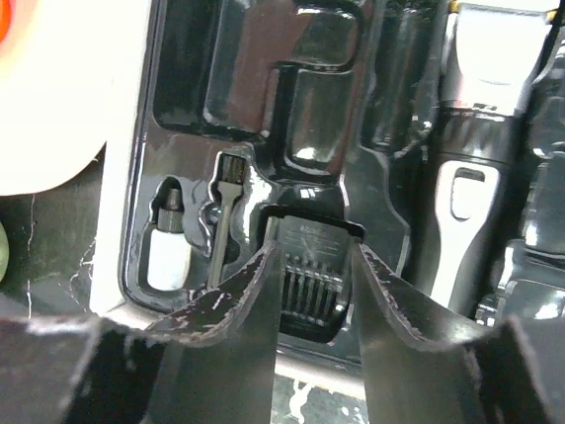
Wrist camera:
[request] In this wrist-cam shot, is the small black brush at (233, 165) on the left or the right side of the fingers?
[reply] Left
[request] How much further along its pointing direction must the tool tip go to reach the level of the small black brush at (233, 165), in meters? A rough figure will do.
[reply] Approximately 0.05 meters
